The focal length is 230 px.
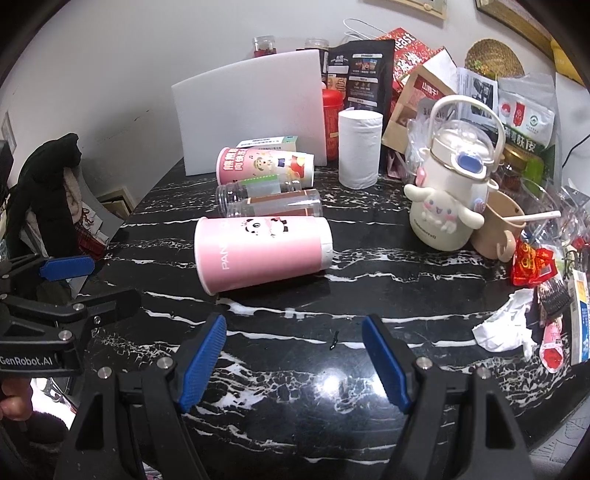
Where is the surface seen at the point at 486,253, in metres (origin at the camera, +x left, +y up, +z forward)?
(-0.287, 0.002, 0.246)

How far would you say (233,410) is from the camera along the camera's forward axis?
174 mm

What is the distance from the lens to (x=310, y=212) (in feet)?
0.91

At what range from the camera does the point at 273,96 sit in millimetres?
365

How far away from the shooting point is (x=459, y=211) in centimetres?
19.5

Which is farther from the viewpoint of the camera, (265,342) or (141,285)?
(141,285)

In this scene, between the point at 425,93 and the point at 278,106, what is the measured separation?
287mm

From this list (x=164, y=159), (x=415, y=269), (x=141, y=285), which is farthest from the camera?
(x=164, y=159)

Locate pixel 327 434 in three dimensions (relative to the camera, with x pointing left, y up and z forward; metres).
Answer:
(-0.030, -0.158, 0.153)

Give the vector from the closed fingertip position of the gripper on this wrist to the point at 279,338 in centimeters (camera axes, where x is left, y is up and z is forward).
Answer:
(1.5, -5.0, 9.5)

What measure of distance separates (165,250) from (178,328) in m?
0.16

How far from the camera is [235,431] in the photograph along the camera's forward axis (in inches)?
6.30

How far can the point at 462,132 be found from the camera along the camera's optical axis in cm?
17.4

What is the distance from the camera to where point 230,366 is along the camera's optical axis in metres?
0.21

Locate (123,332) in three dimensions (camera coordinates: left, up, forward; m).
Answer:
(0.237, -0.108, 0.238)

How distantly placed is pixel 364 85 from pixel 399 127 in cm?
11.5

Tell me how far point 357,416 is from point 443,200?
23.5cm

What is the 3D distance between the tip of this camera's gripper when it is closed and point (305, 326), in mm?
109

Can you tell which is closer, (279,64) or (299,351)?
(299,351)

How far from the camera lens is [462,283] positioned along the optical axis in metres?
0.23

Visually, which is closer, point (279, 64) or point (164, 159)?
point (279, 64)

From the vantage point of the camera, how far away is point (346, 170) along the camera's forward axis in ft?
1.22

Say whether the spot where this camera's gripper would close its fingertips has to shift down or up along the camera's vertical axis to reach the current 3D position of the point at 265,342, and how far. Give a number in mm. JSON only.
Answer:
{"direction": "down", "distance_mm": 54}

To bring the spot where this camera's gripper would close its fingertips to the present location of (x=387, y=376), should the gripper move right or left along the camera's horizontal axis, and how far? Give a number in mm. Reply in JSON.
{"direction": "right", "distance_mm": 39}

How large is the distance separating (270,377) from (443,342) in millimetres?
186

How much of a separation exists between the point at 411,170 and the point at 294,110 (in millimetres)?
246

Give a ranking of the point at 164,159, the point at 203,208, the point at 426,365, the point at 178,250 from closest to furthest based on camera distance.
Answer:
the point at 426,365 < the point at 178,250 < the point at 203,208 < the point at 164,159
